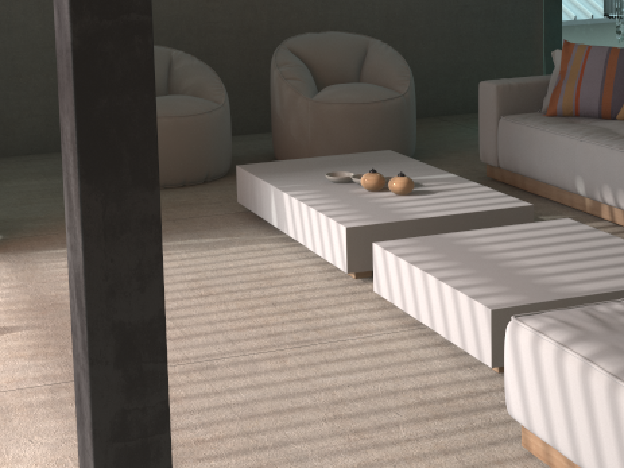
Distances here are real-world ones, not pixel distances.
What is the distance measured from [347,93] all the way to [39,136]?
7.35 ft

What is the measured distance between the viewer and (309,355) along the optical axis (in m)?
4.33

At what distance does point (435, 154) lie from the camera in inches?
306

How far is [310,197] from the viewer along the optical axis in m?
5.59

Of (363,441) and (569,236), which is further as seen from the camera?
(569,236)

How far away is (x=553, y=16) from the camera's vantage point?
9.15 meters

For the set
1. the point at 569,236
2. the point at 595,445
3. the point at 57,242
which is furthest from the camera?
the point at 57,242

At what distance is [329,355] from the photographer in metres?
4.33

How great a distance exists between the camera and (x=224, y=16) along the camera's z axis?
27.4ft

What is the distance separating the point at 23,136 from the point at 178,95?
1.44 m

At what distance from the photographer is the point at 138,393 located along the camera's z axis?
1.81 meters

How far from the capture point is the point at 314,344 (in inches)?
175

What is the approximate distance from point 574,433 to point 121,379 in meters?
1.75

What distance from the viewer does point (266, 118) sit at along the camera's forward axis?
28.4ft

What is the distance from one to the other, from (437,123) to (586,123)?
7.95ft

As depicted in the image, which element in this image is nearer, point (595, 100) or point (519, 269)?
point (519, 269)

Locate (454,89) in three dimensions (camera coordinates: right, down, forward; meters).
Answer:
(1.09, -1.11, 9.18)

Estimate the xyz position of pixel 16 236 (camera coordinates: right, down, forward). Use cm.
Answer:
(-149, 2, 597)

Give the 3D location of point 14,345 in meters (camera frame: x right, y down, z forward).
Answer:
(-1.11, 0.42, 4.45)

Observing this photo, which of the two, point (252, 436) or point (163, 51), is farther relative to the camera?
point (163, 51)

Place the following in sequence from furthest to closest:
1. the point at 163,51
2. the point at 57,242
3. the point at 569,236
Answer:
the point at 163,51
the point at 57,242
the point at 569,236

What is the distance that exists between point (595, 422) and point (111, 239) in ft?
5.82

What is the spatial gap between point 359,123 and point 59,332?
3076 millimetres
